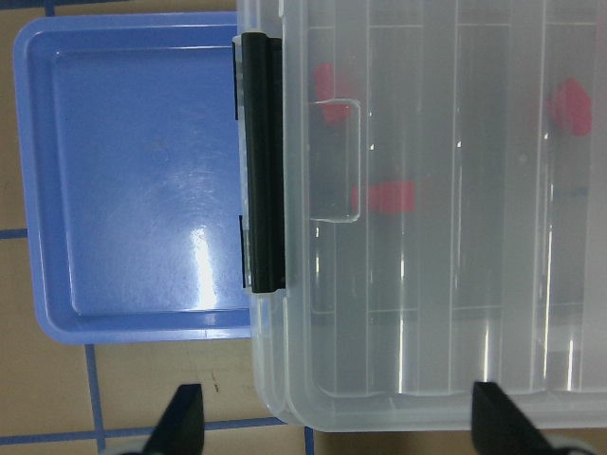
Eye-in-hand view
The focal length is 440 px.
> In terms of distance from the camera, does pixel 220,99 exceed pixel 298,84?
yep
> Which one is farther, camera-wise: pixel 217,180 or pixel 561,402?
pixel 217,180
> What is the Euclidean distance between pixel 210,355 and pixel 127,221?
17.4 centimetres
> Estimate the real-world distance between pixel 53,89 and pixel 561,402.
54.2 centimetres
> is pixel 210,355 closer than 36 centimetres to the camera
nope
> Checking: how far is pixel 53,89 from my camera right now?
45.7 centimetres
